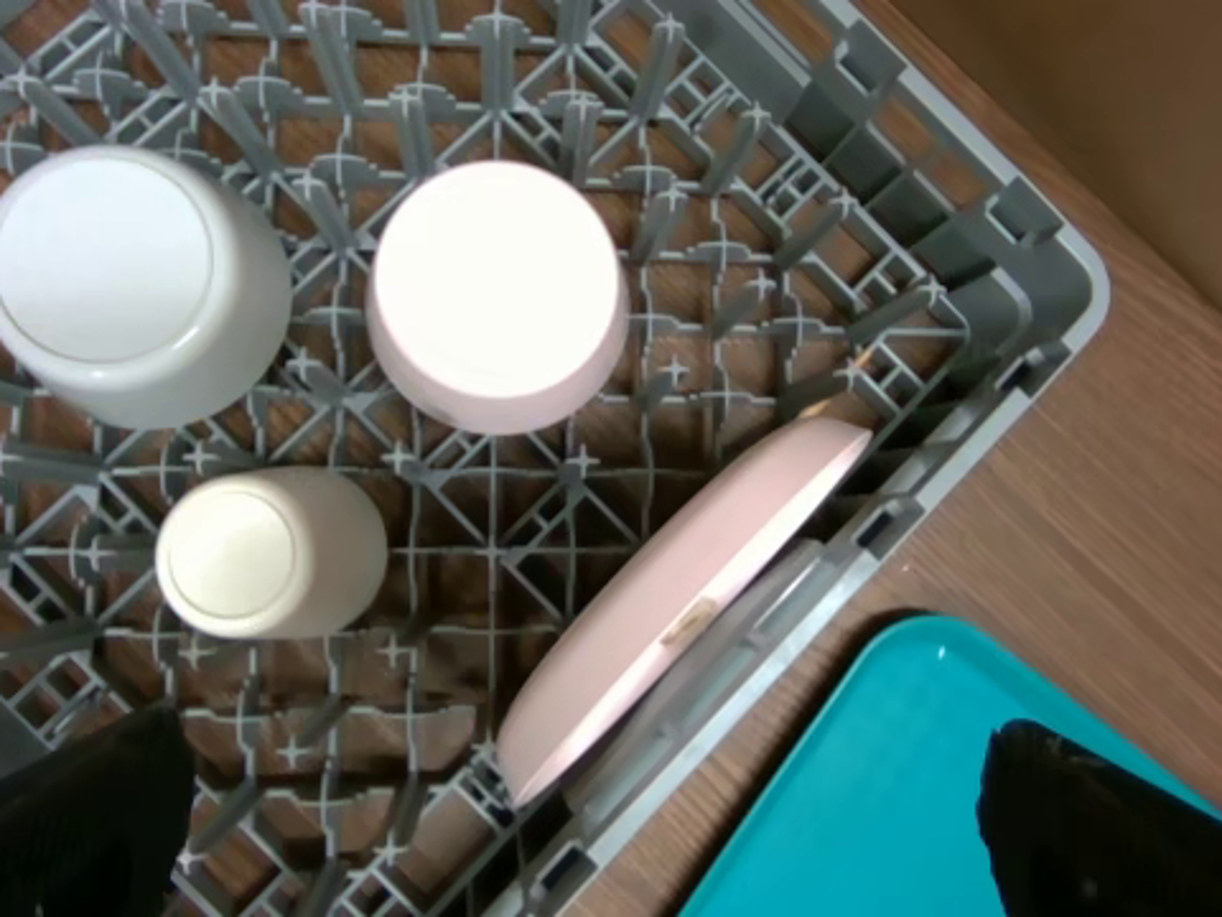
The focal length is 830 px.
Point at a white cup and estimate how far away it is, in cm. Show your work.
Pixel: (133, 263)
Edge pixels: (59, 393), (204, 177)
Size in pixels = √((204 - 59)² + (393 - 177)²) = 260 px
Physical size ≈ 10.0 cm
Depth = focal length × physical size / size in pixels = 830 × 10.0 / 260 = 31.9 cm
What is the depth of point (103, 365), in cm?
31.1
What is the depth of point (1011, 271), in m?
0.39
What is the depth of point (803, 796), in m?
0.42
